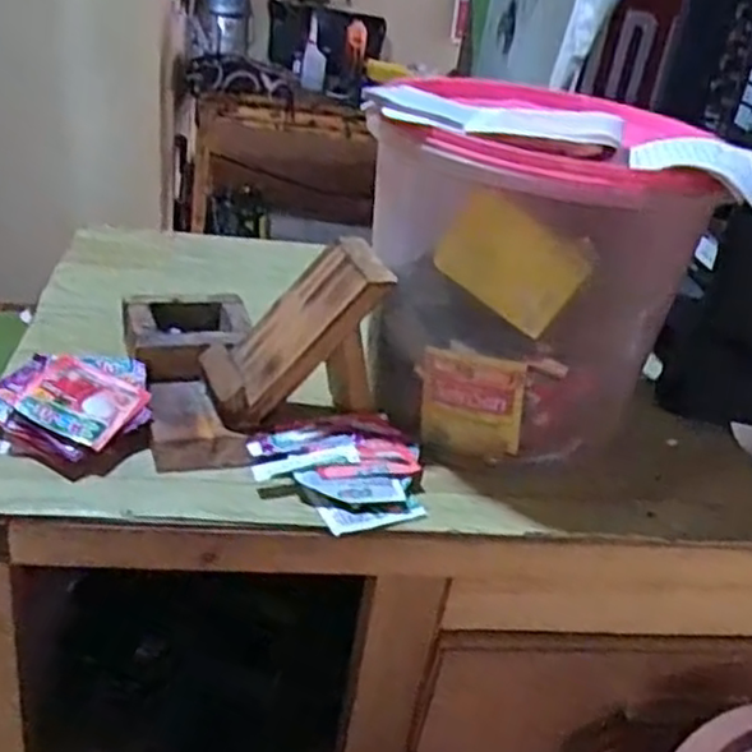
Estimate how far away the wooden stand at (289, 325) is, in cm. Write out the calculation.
Endpoints: (367, 242), (225, 425)
Real size ≈ 17.3 cm
Size in the image = √((367 - 225)² + (425 - 242)²) = 232 px
Focal length ≈ 860 px
Distance = focal length · real size / size in the image = 860 · 17.3 / 232 = 64.1 cm
